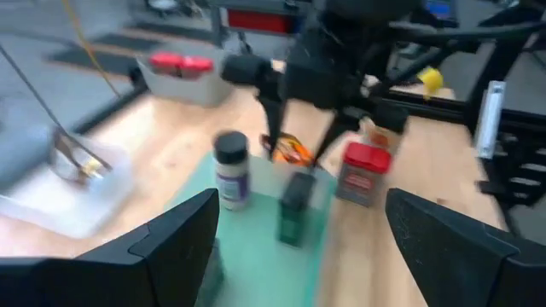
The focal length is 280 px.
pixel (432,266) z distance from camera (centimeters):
7.9
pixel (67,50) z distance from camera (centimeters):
295.9
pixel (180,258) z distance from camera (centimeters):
7.5
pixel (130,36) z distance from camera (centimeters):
332.8
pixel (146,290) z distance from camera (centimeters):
6.0
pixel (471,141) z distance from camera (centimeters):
55.8
